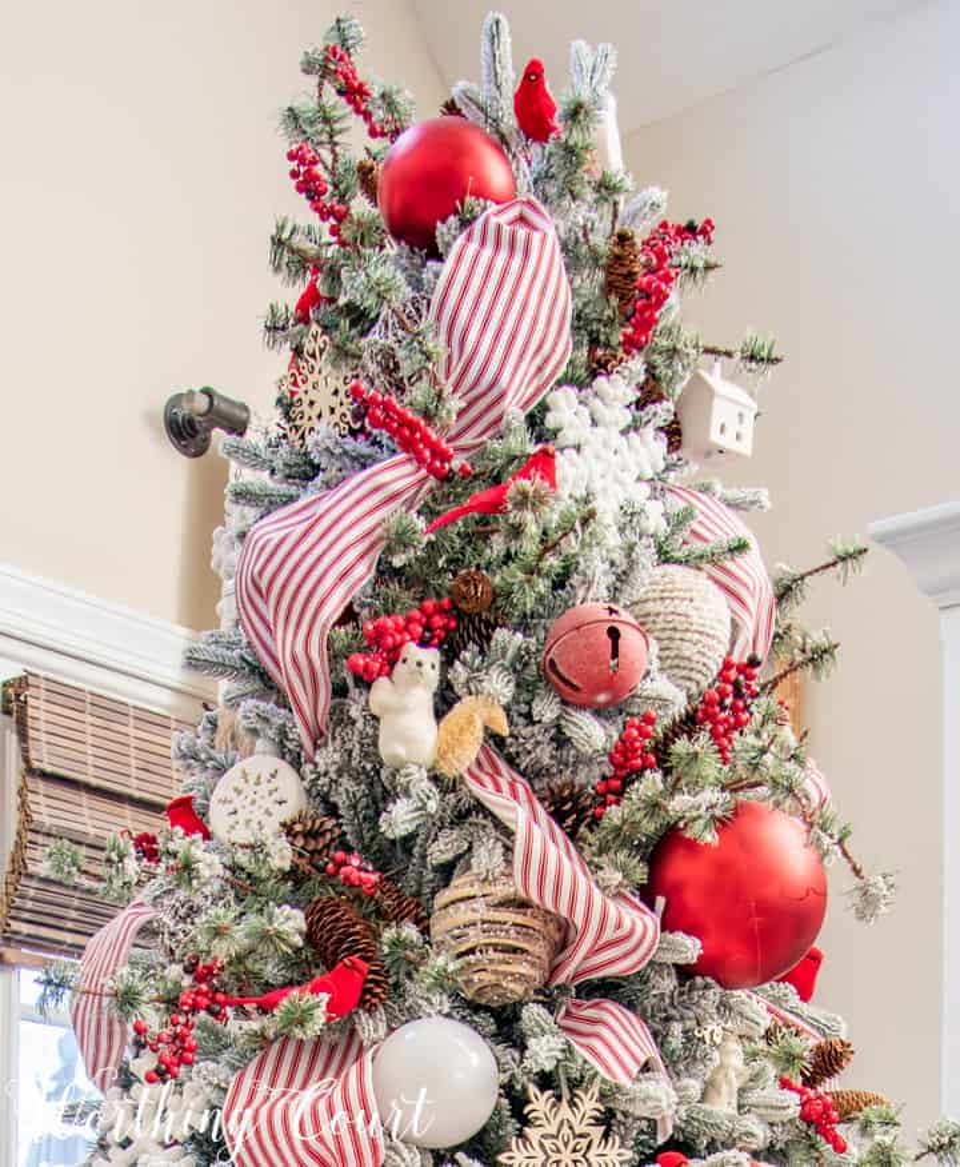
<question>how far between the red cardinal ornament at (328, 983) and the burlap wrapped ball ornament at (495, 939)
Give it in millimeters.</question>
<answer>142 millimeters</answer>
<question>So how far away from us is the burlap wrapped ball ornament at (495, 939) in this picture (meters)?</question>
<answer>Roughly 2.150 meters from the viewpoint.</answer>
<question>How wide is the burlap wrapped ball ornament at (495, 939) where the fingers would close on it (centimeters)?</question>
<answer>The burlap wrapped ball ornament at (495, 939): about 11.3 centimeters.</answer>
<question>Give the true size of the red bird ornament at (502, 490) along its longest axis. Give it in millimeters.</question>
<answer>Around 130 millimeters, longest side.</answer>
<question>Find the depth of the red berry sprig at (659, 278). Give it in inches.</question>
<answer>It's 95.8 inches away.</answer>
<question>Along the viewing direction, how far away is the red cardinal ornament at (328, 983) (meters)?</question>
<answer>Depth: 2.137 meters.</answer>
